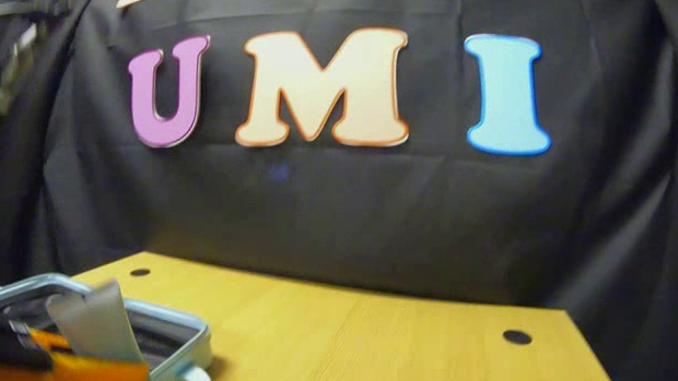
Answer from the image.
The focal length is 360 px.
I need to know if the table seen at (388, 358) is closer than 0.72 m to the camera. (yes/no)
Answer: Yes
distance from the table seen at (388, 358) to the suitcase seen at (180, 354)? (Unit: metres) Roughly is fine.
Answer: ~0.31 m
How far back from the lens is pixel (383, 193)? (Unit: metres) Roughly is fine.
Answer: ~0.70 m
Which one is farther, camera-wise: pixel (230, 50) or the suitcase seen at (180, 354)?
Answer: Pixel (230, 50)
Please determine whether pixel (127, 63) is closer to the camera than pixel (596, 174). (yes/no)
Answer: No
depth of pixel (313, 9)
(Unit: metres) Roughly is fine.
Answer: ~0.72 m
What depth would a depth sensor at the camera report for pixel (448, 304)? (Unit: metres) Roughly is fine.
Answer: ~0.67 m
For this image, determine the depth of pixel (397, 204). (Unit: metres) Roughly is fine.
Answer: ~0.70 m
